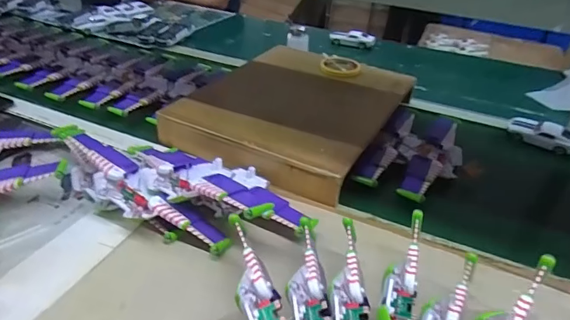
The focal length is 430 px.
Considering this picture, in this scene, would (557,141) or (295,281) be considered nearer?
(295,281)

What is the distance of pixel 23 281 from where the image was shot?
526mm

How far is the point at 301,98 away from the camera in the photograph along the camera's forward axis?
34.79 inches

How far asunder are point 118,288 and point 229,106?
18.36 inches

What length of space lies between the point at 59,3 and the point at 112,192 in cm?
116.6

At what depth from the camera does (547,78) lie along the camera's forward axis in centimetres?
112.3

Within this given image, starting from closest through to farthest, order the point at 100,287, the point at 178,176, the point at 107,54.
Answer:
the point at 100,287
the point at 178,176
the point at 107,54

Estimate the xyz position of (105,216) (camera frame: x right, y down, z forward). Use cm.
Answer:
(-25.8, 8.1, 62.3)

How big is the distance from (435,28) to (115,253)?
69.90 inches

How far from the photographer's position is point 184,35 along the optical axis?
1253 mm

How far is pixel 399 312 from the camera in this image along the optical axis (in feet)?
1.358

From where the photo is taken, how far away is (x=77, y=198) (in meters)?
0.650

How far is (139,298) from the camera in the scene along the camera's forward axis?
1.673 ft

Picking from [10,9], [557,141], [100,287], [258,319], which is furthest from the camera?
[10,9]

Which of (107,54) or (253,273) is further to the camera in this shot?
(107,54)

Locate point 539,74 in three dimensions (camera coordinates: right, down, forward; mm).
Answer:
(679, -228, 1156)

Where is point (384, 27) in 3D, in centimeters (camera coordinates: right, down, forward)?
(63.1, -83.9, 275.1)

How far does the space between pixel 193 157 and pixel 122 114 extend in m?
0.215

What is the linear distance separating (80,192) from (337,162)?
391mm

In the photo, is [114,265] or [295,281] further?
[114,265]

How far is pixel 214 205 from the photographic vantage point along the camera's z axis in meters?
0.643

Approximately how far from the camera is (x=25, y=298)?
50.6cm

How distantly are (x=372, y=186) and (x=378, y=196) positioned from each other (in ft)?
0.068
